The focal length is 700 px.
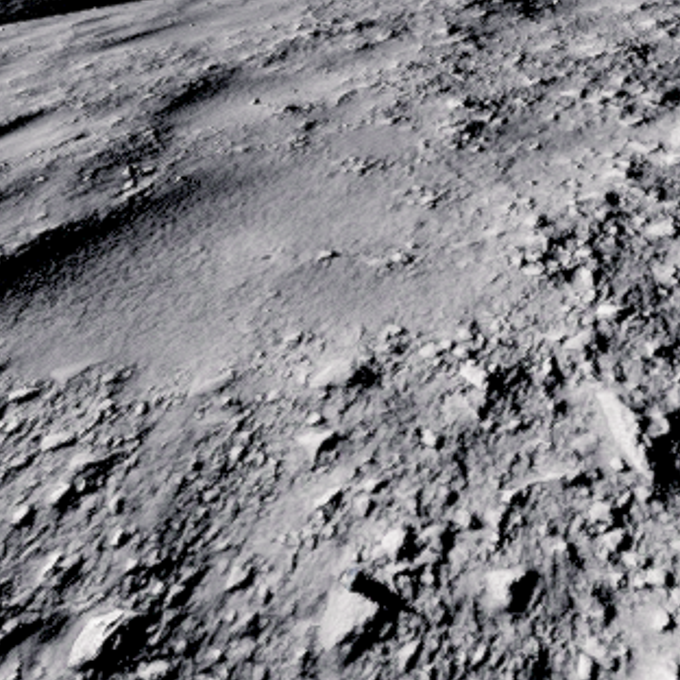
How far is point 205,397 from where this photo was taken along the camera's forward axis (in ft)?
4.79

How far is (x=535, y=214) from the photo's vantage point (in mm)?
1856

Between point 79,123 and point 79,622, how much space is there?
2.92 metres

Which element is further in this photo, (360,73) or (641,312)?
(360,73)

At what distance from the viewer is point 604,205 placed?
1837 millimetres

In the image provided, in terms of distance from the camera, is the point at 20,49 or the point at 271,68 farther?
the point at 20,49

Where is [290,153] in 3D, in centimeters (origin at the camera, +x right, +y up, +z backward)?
(-19, 70, -251)

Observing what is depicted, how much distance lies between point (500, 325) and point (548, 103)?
137 cm

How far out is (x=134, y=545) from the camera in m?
1.19

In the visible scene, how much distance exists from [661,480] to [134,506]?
84 cm

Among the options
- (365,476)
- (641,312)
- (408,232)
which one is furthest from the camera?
(408,232)

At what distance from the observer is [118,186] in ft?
8.29

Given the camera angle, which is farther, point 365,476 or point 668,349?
point 668,349

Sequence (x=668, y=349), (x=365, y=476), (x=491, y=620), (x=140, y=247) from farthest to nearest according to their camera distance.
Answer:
(x=140, y=247) > (x=668, y=349) > (x=365, y=476) > (x=491, y=620)

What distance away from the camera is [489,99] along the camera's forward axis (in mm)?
2648

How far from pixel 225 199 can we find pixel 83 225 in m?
0.49

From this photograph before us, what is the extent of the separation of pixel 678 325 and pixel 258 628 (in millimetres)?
950

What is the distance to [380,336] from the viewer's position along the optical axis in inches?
60.5

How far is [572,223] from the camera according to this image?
70.5 inches

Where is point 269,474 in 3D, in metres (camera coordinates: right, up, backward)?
(-0.13, -0.22, -1.27)

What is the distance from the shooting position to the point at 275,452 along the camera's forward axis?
1311mm

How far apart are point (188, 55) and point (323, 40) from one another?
3.23 ft

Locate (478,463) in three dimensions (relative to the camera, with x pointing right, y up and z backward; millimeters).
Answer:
(220, -186, -1228)
